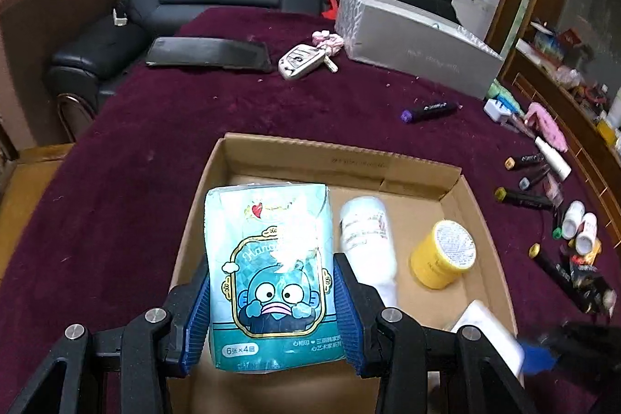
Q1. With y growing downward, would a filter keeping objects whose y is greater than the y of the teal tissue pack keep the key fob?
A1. no

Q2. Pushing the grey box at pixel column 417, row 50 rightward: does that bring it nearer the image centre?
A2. no

